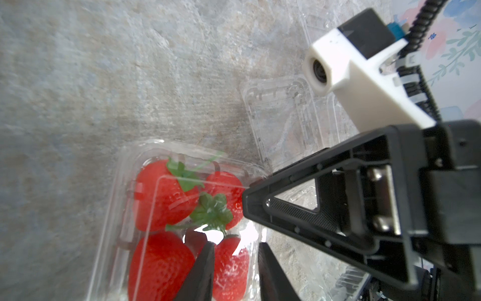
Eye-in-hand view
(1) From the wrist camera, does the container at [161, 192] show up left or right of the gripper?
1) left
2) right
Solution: 1)
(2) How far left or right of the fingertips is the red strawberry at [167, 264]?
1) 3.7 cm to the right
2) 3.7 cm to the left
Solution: 2)
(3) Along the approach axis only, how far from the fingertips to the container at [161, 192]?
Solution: 1.6 cm
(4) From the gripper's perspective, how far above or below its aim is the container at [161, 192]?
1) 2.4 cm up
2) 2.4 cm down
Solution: 1)
